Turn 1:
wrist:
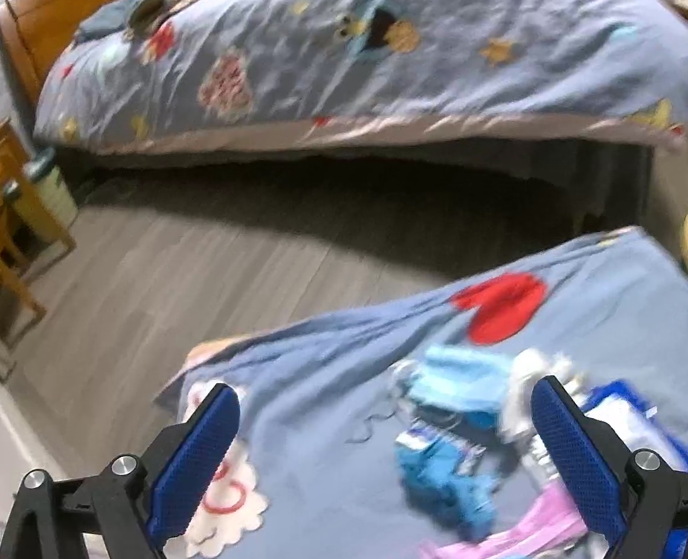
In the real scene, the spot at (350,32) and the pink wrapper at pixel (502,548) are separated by 67.0 cm, point to point.
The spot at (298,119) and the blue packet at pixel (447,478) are 61.4 cm apart.
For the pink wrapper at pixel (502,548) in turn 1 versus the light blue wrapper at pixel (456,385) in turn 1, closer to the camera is the pink wrapper.
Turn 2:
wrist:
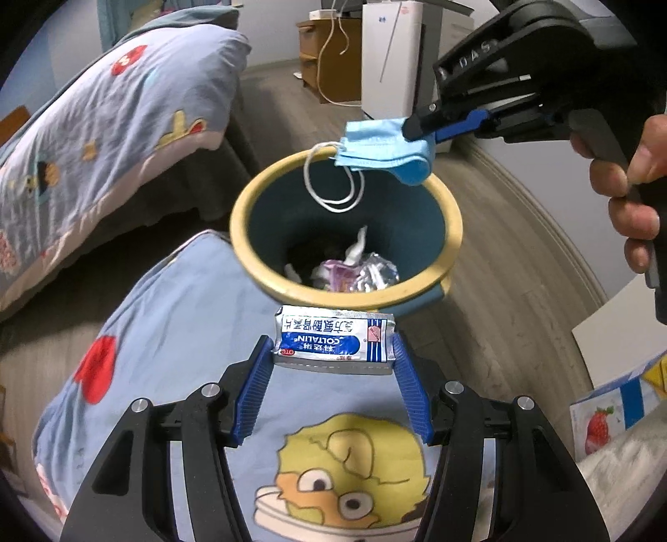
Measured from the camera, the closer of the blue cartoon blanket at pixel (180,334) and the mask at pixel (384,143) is the mask.
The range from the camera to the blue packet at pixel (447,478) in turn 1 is 19.1 cm.
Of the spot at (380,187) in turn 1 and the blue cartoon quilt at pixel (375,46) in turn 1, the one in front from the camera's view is the blue cartoon quilt at pixel (375,46) in turn 1.
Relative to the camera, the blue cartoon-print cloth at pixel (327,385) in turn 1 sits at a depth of 28.3 cm.
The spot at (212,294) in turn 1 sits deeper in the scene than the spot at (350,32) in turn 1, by 20.8 cm.
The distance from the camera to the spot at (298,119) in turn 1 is 62.8 cm.
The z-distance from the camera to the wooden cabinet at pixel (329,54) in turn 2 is 90.0 cm.
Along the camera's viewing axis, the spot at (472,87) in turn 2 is 8.7 cm out.
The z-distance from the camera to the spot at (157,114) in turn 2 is 22.1 cm.
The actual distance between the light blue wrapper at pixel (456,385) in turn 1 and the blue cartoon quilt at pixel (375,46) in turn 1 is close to 51.4 cm.
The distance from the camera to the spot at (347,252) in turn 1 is 72.2 cm.
